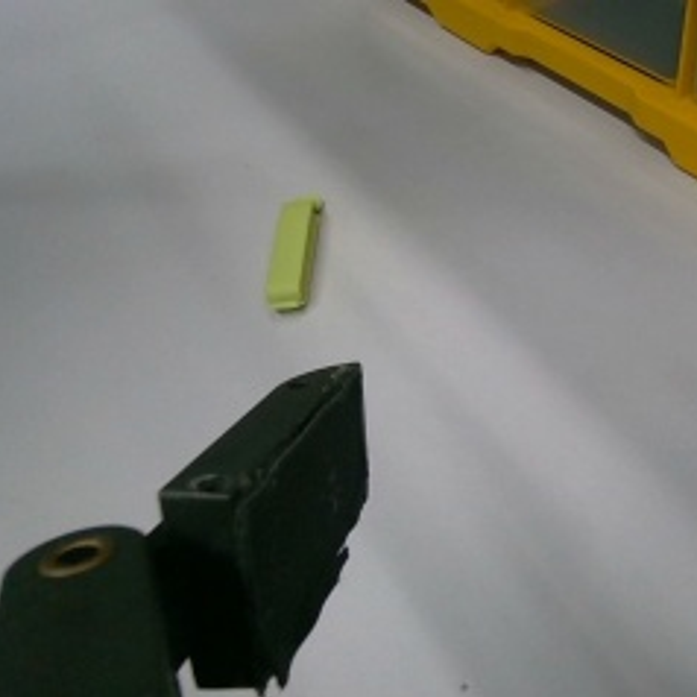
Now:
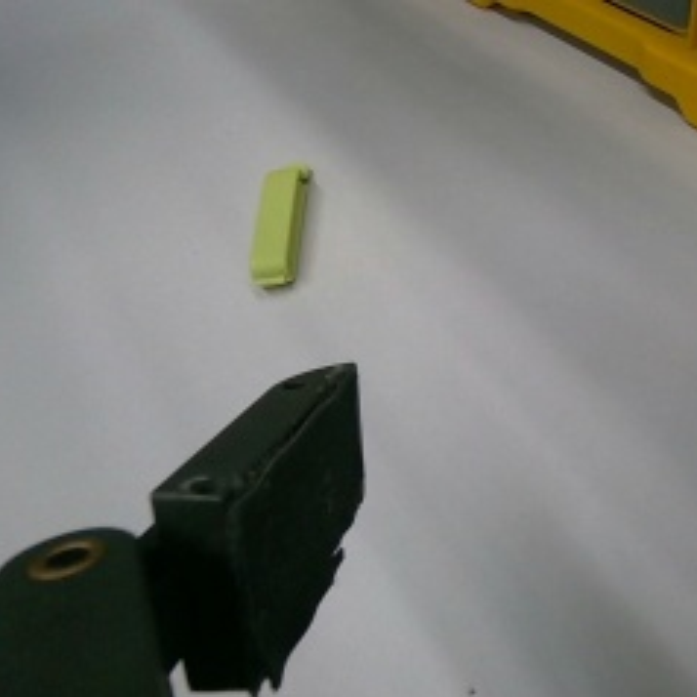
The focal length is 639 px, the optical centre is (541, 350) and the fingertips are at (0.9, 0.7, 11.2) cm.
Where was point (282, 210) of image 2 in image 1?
[296, 239]
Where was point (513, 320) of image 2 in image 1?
[510, 343]
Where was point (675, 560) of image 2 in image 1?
[665, 564]
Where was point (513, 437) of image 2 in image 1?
[510, 449]
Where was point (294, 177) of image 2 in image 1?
[308, 208]
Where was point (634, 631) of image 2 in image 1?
[622, 630]
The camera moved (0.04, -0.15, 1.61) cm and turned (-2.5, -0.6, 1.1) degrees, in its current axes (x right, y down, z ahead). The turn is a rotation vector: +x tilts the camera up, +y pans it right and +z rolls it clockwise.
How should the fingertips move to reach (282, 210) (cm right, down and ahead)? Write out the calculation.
In image 1: (296, 239)
Lens distortion: small
With the camera's turn undone = (296, 239) rotated by (2.5, 0.6, -1.1) degrees = (299, 215)
Disparity in x = 299 − 282 = 17 px
Pixels from centre = 299 − 541 = -242 px
Depth = (focal length × move right − pixels from centre × move ahead) ÷ disparity = (639 × 0.04 − (-242) × 1.61) ÷ 17 = (25.56 − (-389.62)) ÷ 17 = 415.18 ÷ 17 = 24.4 cm
Right of the camera = (x − centre x) × depth ÷ focal length = (282 − 541) × 24.4 ÷ 639 = -9.9 cm
Down from the camera = (y − centre y) × depth ÷ focal length = (210 − 350) × 24.4 ÷ 639 = -5.3 cm
Offset = (right, down, depth) − fingertips = (-9.9, -5.3, 24.4) − (0.9, 0.7, 11.2) = (-10.8, -6.0, 13.2) cm
Would closing now pinch that exact spot? no
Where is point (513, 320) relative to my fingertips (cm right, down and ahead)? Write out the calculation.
In image 1: (510, 343)
Lens distortion: small
With the camera's turn undone = (510, 343) rotated by (2.5, 0.6, -1.1) degrees = (516, 316)
Disparity in y = 316 − 320 = -4 px, too small to triangulate
Depth by eye ≈ 21.1 cm
Right of the camera = (x − centre x) × depth ÷ focal length = (513 − 541) × 21.1 ÷ 639 = -0.9 cm
Down from the camera = (y − centre y) × depth ÷ focal length = (320 − 350) × 21.1 ÷ 639 = -1.0 cm
Offset = (right, down, depth) − fingertips = (-0.9, -1.0, 21.1) − (0.9, 0.7, 11.2) = (-1.8, -1.7, 9.9) cm
Would closing now pinch that exact spot? no
